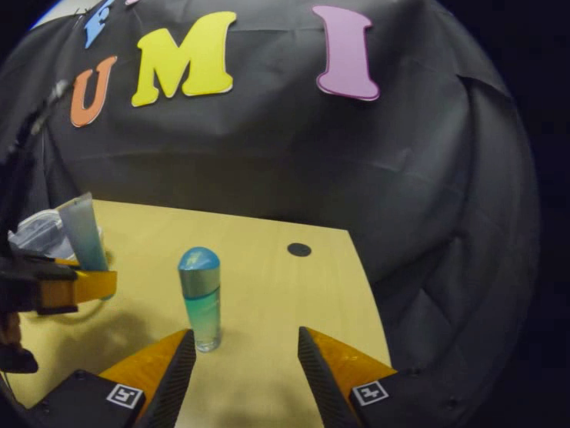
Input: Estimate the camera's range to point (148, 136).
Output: Roughly 638 mm.
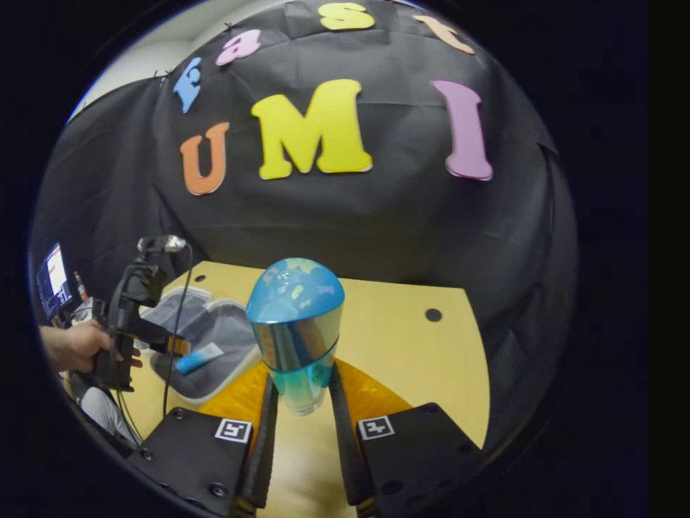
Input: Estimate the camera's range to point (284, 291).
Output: Roughly 79 mm.
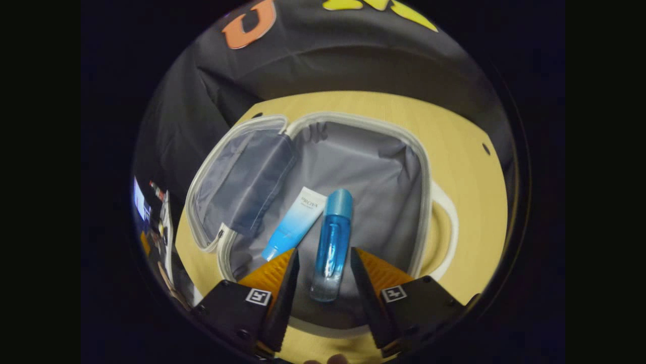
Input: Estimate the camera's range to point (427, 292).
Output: Roughly 58 mm.
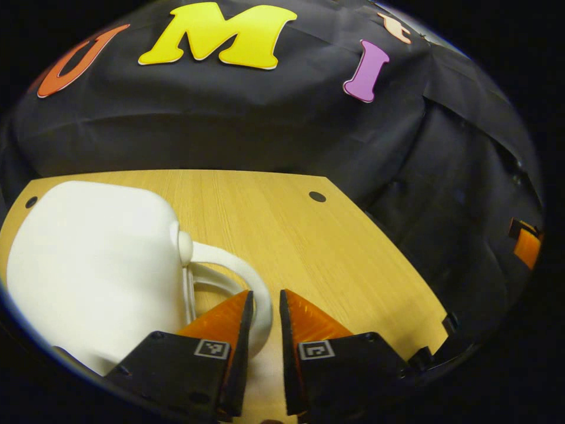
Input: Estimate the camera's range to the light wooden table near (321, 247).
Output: Roughly 376 mm.
